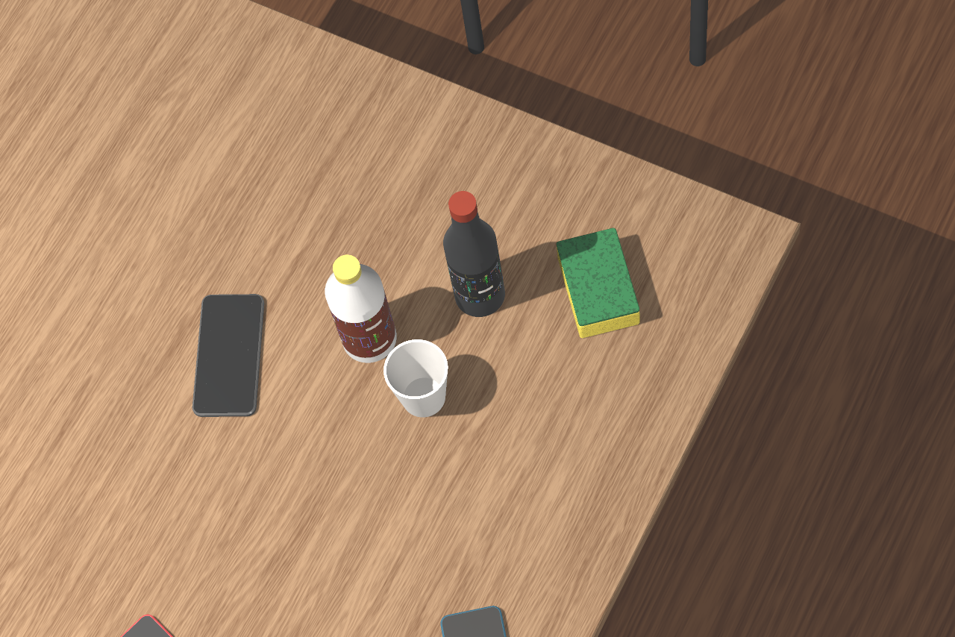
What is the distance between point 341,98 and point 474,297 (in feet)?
1.166

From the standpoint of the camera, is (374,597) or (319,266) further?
(319,266)

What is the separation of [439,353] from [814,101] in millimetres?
1315

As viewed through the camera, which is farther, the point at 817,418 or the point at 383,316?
the point at 817,418

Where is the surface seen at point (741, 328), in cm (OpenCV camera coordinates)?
(30.6, 1.2, 231.4)

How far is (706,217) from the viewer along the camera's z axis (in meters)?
2.377

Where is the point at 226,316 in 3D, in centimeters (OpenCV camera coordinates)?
(-29.8, -0.2, 236.7)

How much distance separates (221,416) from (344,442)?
149 mm

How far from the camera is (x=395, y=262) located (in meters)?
2.387

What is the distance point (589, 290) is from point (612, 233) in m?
0.079

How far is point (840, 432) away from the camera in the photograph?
10.157 ft

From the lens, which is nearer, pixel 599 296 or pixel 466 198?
pixel 466 198

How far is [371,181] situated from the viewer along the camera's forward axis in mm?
2435

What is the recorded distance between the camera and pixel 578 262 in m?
2.322

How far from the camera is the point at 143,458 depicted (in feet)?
7.576

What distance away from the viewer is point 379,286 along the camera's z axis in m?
2.222

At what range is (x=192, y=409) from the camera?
2.322 metres
